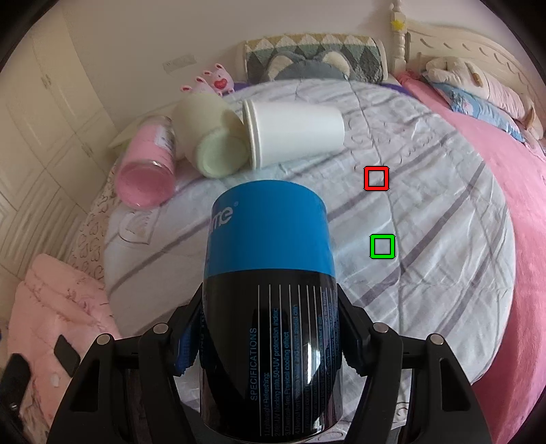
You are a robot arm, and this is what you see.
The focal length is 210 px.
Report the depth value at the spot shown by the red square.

17.9 cm

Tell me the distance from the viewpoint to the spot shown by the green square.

14.1 cm

